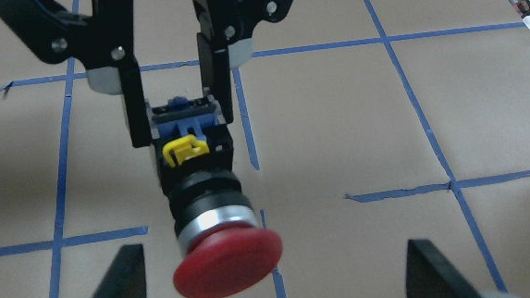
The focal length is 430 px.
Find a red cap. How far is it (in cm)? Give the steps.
Pixel: (226, 272)
Edge pixels: (175, 288), (279, 236)
Apparent size = √((279 - 175)² + (288 - 236)²) = 116 px
True size ≈ 4.4 cm
Distance from the camera = focal length × true size / apparent size = 430 × 4.4 / 116 = 16.3 cm
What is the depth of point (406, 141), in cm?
56.4
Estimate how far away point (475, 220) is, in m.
0.506
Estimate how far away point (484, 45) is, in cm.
65.7
